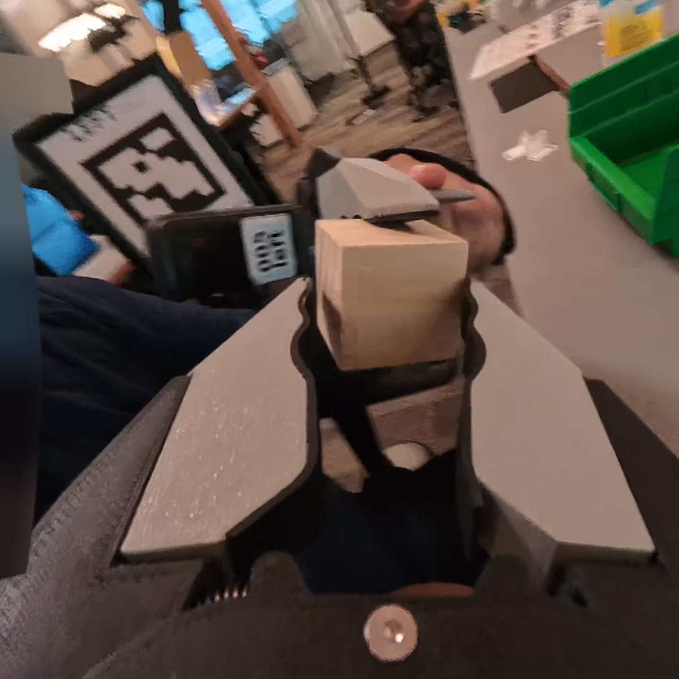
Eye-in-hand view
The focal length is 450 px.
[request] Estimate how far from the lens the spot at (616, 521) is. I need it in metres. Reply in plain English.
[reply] 0.062 m from the camera.
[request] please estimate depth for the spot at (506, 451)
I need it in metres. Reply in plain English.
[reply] 0.074 m, roughly.
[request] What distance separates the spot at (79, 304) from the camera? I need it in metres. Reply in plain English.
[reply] 0.386 m or so.
